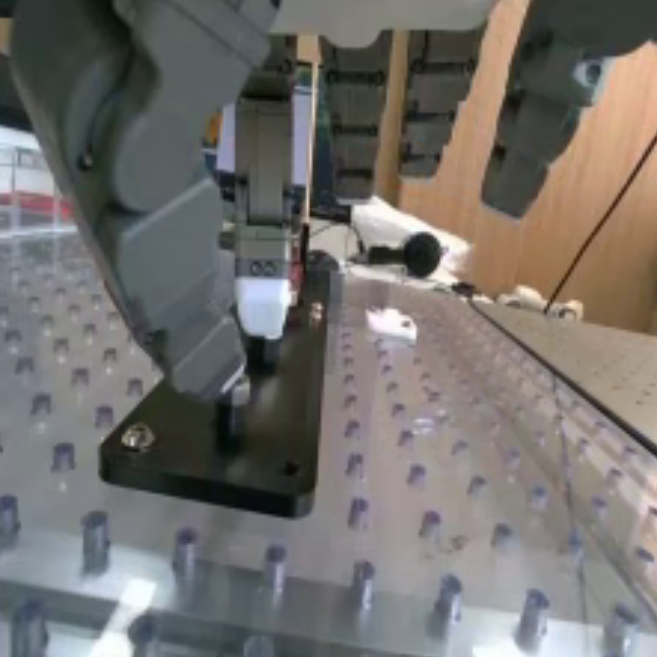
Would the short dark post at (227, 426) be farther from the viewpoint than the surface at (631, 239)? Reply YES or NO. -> NO
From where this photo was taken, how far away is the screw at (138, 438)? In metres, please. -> 0.134 metres
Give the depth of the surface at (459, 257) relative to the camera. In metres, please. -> 1.281 metres
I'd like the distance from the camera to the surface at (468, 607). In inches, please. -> 4.3 inches
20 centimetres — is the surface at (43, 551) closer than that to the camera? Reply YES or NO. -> YES
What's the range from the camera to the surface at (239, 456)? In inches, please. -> 5.4 inches
